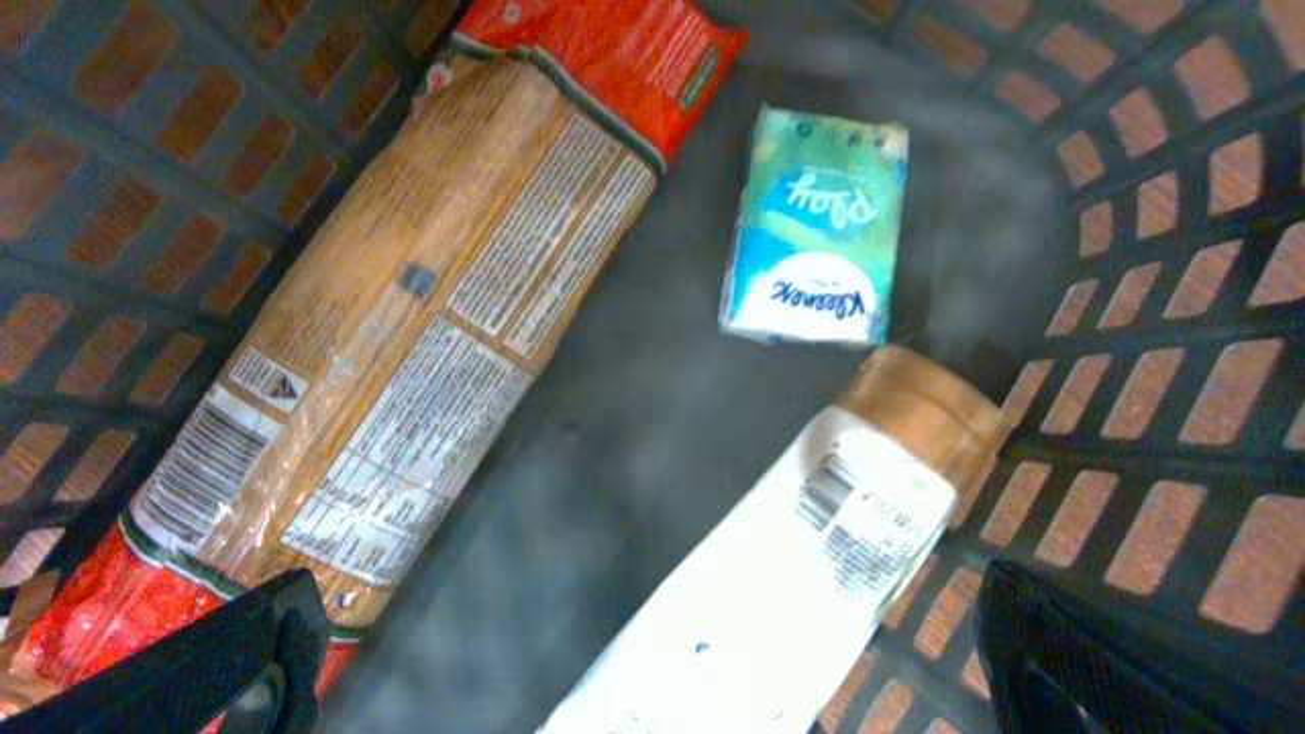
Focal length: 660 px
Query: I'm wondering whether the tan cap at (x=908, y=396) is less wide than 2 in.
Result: yes
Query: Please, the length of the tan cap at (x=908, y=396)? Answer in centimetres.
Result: I make the tan cap at (x=908, y=396) about 4.5 cm.
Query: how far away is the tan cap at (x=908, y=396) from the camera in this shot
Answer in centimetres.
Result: Around 19.8 cm.
